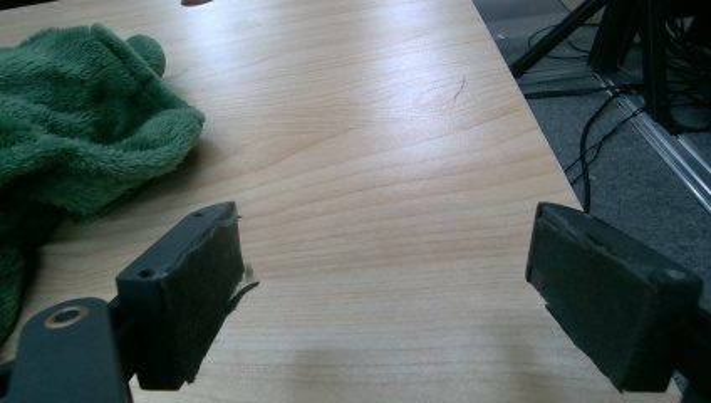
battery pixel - Battery not found
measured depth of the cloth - 7 inches
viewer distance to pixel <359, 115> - 8 inches
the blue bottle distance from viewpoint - Not in this picture
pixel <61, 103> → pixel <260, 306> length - 6 inches
